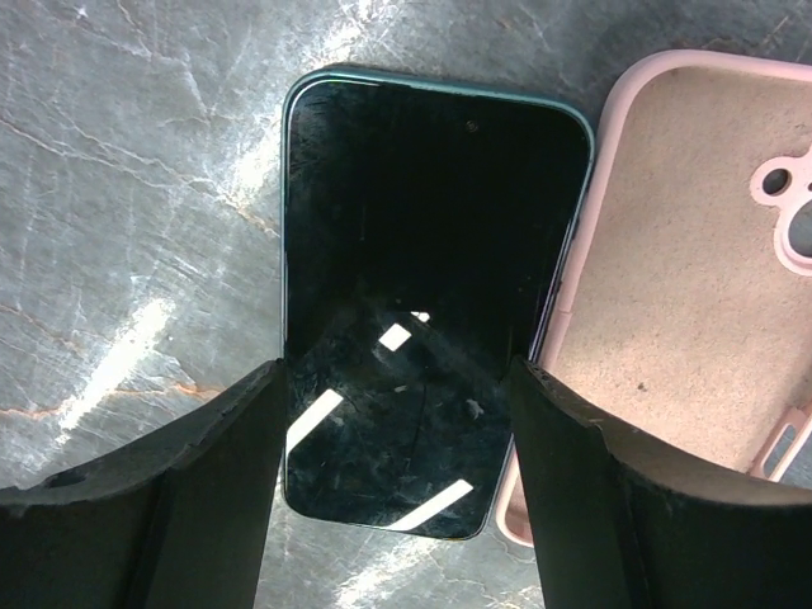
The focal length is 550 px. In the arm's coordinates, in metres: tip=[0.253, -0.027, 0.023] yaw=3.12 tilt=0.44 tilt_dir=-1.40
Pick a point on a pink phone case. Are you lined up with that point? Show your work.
Pink phone case: pixel (708, 330)
Going straight down, the gripper lands at: (402, 353)
Error right in the image ≈ 0.084 m
Error up in the image ≈ 0.011 m
Image right, in the arm's axes = (cos(yaw), sin(yaw)) = (cos(3.12), sin(3.12)) = (-1.000, 0.022)
Image up, in the arm's axes = (-sin(yaw), cos(yaw)) = (-0.022, -1.000)
Move = error right · image right + error up · image up = 0.084 · (-1.000, 0.022) + 0.011 · (-0.022, -1.000) = (-0.084, -0.009) m
Target = tip + move = (0.253, -0.027) + (-0.084, -0.009) = (0.169, -0.036) m
Length of the move = √((-0.084)² + (-0.009)²) = 0.084 m
Lined up (within 0.02 m)? 0.084 ≥ 0.02, so no
